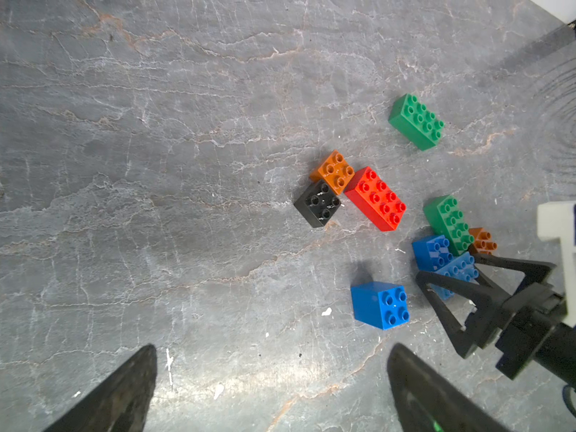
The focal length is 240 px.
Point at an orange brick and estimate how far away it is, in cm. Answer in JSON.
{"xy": [334, 170], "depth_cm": 23.7}
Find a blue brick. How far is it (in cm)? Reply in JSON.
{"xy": [379, 299], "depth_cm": 21.9}
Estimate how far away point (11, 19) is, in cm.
17.6
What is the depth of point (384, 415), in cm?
25.1
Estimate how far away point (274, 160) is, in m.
0.238
